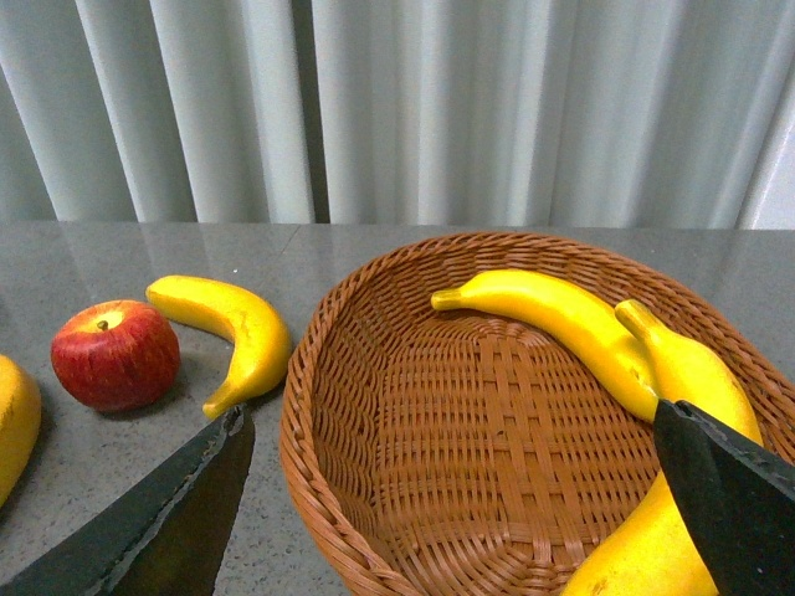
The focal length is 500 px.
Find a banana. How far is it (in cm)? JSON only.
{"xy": [216, 307], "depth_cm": 38.5}
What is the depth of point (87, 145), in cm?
61.9
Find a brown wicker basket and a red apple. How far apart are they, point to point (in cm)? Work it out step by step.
Brown wicker basket: pixel (460, 460), depth ≈ 27.9 cm
Red apple: pixel (114, 354), depth ≈ 30.0 cm
Offset in the image plane ≈ 21.6 cm
Depth offset = 30.0 - 27.9 = 2.1 cm
Distance = √(offset in the image plane² + depth offset²) = √(21.6² + 2.1²) = 21.7 cm
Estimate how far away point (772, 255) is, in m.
0.544
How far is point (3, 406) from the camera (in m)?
0.277
